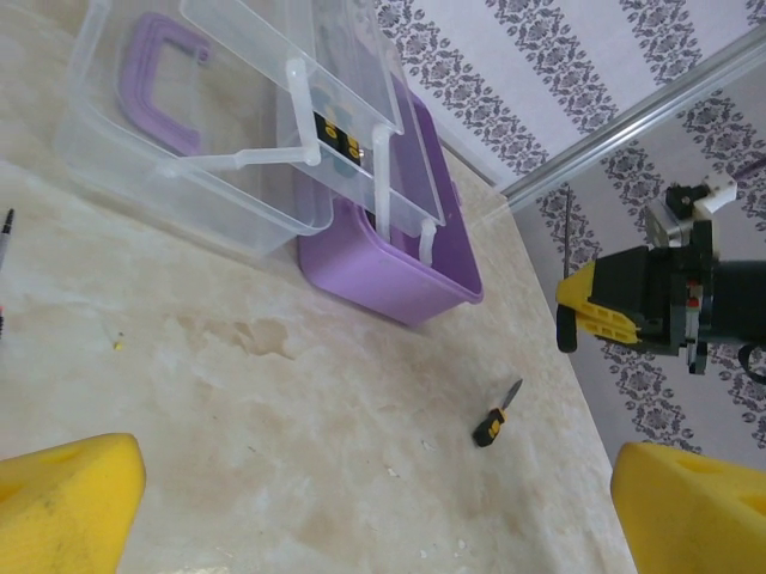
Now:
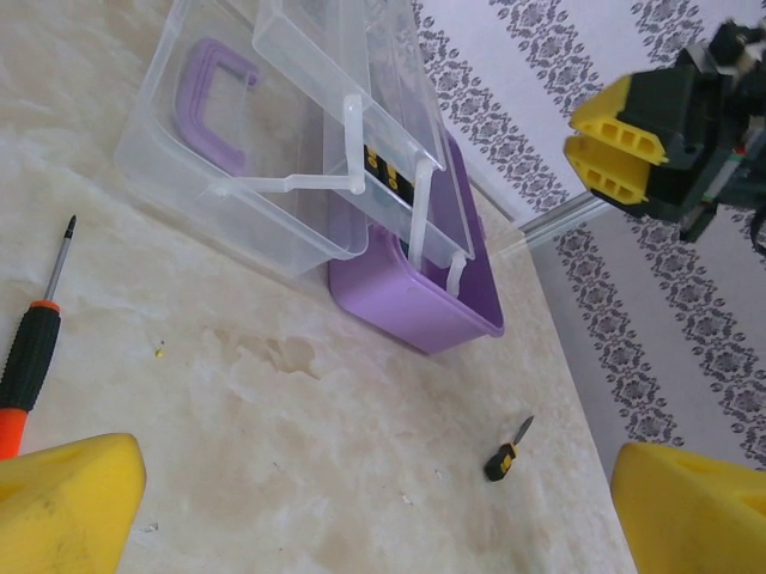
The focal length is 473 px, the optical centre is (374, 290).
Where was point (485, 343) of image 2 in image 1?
[469, 310]
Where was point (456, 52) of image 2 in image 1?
[421, 12]
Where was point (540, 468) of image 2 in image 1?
[531, 430]
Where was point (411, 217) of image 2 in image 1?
[373, 186]
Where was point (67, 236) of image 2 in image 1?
[5, 231]
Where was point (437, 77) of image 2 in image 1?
[404, 40]
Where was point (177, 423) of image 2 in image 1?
[142, 416]
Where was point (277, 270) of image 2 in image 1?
[242, 252]
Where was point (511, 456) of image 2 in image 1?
[500, 420]
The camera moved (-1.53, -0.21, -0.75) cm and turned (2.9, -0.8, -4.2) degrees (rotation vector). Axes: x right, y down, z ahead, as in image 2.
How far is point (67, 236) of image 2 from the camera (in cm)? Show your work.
Match in image 1: (5, 231)
Lens distortion: small
Without the rotation = (5, 231) rotated by (-2.9, 0.8, 4.2) degrees = (22, 230)
Shift in x = 22 − 67 = -45 px
Pixels from centre = 22 − 374 = -352 px
Depth = (focal length × move right − pixels from centre × move ahead) / shift = (473 × (-1.53) − (-352) × (-0.75)) / (-45) = (-723.69 − 264) / (-45) = -987.69 / (-45) = 21.9 cm
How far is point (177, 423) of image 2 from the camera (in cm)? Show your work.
Match in image 1: (142, 416)
Lens distortion: small
Without the rotation = (142, 416) rotated by (-2.9, 0.8, 4.2) degrees = (137, 424)
Shift in x = 137 − 177 = -40 px
Pixels from centre = 137 − 374 = -237 px
Depth = (focal length × move right − pixels from centre × move ahead) / shift = (473 × (-1.53) − (-237) × (-0.75)) / (-40) = (-723.69 − 177.75) / (-40) = -901.44 / (-40) = 22.5 cm
